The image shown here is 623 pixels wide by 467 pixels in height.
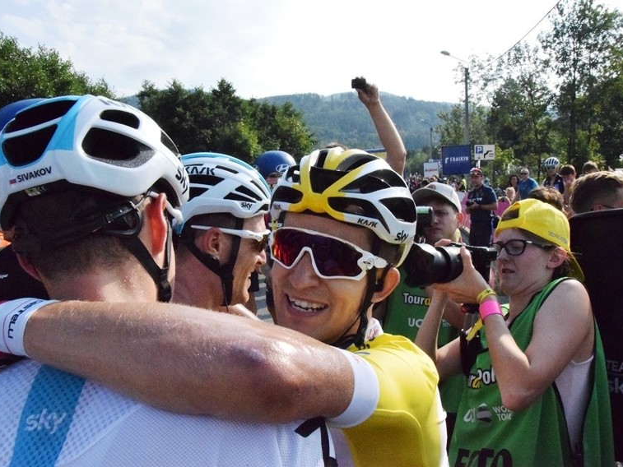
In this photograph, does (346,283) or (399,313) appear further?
(399,313)

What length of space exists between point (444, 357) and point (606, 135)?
170 feet

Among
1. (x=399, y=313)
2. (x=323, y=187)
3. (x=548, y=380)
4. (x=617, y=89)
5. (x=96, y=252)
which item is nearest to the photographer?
(x=96, y=252)

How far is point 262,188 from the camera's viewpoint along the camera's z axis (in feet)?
9.15

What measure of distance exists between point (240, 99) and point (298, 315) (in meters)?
57.0

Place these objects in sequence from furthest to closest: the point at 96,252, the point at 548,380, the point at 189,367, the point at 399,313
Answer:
the point at 399,313
the point at 548,380
the point at 96,252
the point at 189,367

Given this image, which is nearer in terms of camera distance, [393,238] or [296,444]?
[296,444]

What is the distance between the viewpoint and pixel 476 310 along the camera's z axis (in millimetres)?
2699

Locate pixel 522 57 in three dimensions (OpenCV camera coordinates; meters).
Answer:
(17.65, -14.72, 43.52)

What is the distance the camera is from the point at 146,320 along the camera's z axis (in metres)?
1.01

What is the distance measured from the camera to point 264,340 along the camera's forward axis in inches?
39.5

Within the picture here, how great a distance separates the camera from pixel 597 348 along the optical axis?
2.44 metres

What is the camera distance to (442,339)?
12.2 feet

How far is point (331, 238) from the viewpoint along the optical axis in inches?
74.0

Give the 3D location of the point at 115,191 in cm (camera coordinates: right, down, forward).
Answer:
(-46, -10, 121)

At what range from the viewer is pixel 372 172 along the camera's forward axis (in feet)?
6.27

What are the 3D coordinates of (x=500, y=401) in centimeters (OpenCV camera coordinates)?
(89, 79, 244)

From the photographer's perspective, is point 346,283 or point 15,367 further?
point 346,283

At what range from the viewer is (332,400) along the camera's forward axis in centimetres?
107

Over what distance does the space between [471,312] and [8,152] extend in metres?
2.27

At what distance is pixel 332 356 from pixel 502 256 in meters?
1.90

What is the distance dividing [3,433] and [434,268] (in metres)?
1.63

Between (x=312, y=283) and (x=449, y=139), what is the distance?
213 feet
